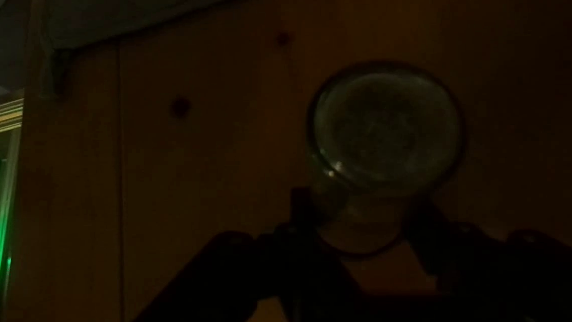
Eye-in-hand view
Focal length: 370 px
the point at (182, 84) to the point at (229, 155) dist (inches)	2.4
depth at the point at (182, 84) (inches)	9.1
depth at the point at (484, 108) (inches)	6.9
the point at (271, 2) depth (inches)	9.1
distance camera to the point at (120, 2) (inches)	10.2
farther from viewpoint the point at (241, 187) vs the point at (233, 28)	point at (233, 28)
